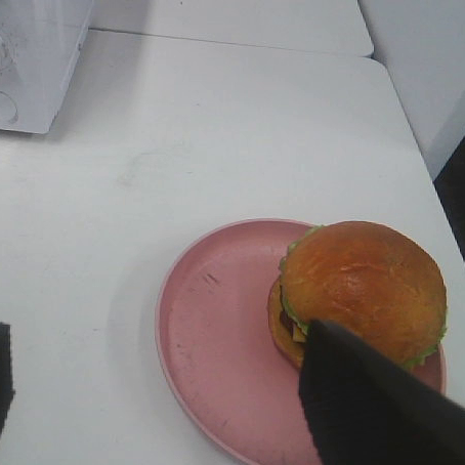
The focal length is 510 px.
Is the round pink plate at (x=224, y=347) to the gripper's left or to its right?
Right
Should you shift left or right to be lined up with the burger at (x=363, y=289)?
Right
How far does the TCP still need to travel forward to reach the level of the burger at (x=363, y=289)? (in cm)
18.4 cm
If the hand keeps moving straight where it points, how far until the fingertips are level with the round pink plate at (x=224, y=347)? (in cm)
22.9 cm
